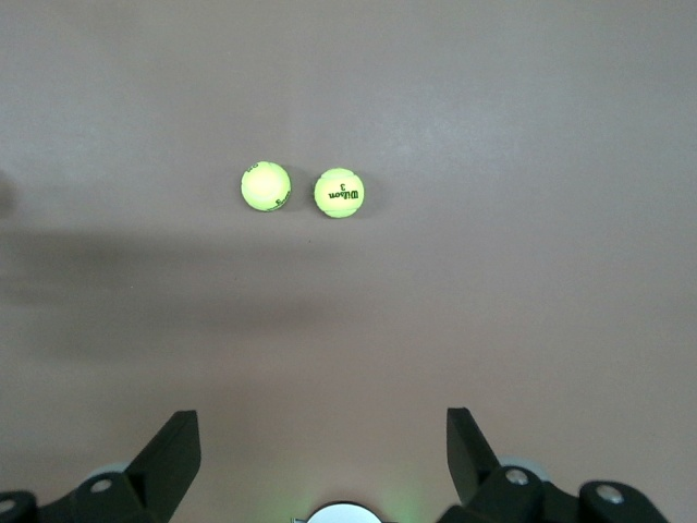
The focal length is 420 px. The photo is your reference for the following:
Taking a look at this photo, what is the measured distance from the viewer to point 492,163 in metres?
0.607

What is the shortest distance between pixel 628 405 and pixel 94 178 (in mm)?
903

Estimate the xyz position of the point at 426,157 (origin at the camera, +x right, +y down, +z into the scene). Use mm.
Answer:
(109, -153, 608)

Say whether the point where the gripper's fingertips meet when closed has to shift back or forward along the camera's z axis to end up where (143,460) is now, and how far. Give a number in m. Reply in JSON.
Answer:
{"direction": "back", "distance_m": 0.049}

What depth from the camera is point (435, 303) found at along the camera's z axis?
2.123 ft

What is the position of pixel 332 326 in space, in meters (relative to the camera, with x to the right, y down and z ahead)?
(-0.028, 0.098, 0.657)

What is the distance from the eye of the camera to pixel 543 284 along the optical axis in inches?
25.11

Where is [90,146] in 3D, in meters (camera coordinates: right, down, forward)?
(-0.382, -0.171, 0.613)

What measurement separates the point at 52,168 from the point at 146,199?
0.145 meters

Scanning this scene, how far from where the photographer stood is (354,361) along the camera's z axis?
667 mm

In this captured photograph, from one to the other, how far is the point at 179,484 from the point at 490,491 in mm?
96

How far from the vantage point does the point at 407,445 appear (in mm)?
691

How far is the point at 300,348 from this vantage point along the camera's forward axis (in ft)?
2.181

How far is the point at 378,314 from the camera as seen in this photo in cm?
65.2

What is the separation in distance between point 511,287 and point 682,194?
277mm

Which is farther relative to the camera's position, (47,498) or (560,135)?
(47,498)

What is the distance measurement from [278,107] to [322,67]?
0.275ft

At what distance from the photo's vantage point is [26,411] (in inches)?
27.28

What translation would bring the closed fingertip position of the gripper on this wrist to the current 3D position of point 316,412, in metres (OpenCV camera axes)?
(-0.045, 0.183, 0.520)

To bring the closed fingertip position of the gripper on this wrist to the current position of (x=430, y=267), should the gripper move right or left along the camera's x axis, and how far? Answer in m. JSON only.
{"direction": "right", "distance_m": 0.131}

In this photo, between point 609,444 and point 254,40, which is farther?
point 609,444

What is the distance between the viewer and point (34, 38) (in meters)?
0.587

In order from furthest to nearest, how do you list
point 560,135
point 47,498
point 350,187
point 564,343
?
point 47,498 > point 564,343 > point 560,135 > point 350,187

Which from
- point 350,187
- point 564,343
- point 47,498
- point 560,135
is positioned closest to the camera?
point 350,187

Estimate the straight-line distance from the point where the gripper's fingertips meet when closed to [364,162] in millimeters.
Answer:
493

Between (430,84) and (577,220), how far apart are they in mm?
293

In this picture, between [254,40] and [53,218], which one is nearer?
[254,40]
